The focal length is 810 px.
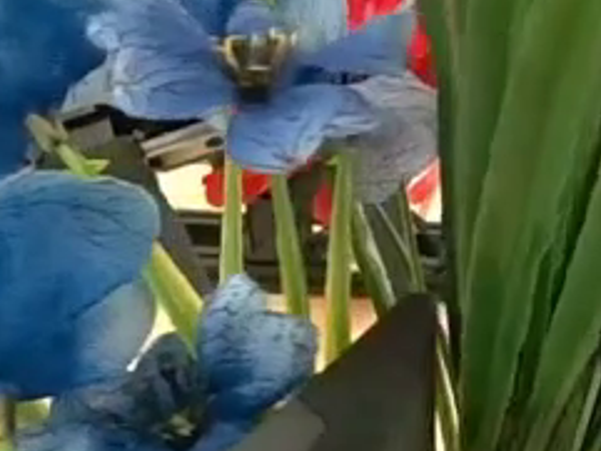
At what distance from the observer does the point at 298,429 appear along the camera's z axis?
69 mm

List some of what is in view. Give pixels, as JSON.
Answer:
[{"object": "long green stems", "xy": [517, 255]}]

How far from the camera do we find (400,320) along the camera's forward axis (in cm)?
9.3

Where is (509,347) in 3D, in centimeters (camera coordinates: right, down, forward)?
(2.7, 1.6, 10.3)

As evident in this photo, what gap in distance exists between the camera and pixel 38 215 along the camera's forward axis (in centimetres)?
10.4

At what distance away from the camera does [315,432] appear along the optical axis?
0.069 metres

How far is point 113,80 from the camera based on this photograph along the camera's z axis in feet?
0.385

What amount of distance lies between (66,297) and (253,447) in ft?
0.147

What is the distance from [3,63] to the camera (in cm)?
11.4

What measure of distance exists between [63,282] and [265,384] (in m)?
0.030

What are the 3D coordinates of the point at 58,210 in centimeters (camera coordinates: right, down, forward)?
(-2.8, -0.2, 10.4)

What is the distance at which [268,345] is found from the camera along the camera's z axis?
0.116 meters

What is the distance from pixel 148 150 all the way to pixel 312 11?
5.63 inches

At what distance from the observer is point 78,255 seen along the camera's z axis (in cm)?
10.4
